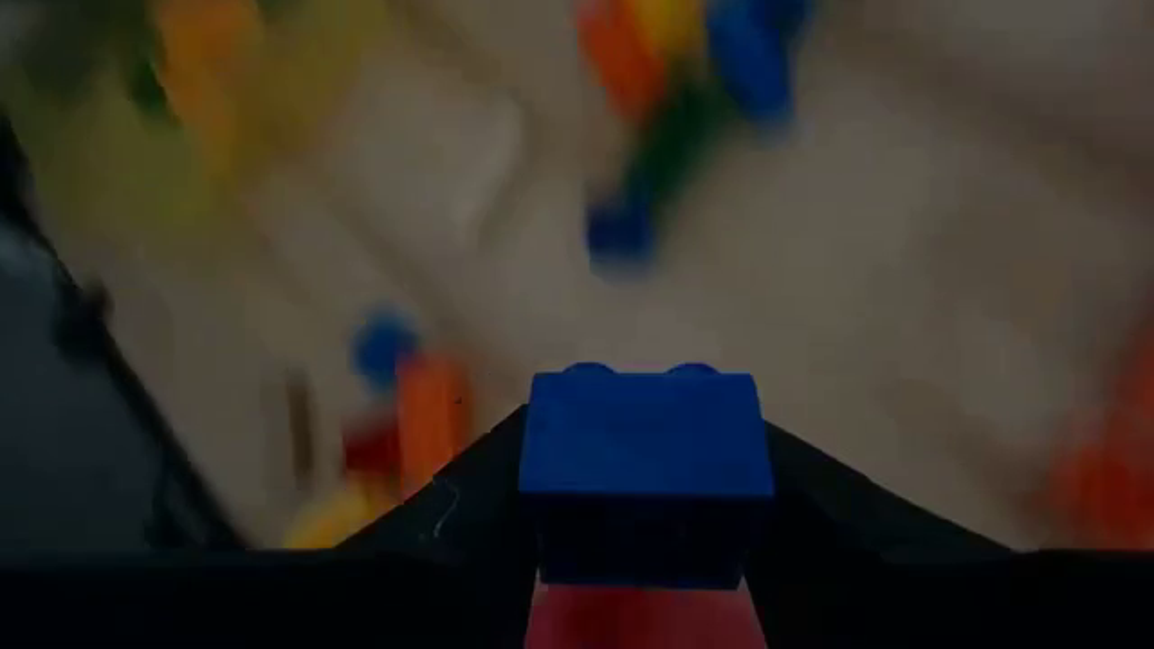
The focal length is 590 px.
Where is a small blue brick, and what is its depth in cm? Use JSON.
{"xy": [646, 476], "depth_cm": 7.7}
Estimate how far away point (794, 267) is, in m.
0.29
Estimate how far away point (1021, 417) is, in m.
0.25
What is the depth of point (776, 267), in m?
0.29
